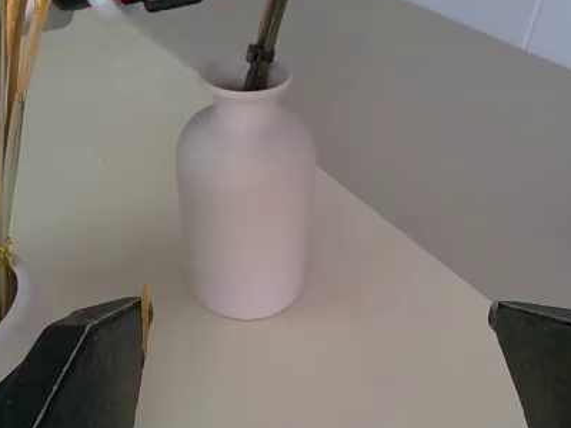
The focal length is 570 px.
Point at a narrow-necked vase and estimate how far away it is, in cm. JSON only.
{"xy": [247, 204], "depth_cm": 28.8}
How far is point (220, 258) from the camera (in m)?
0.314
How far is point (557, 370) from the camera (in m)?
0.082
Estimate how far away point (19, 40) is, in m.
0.145
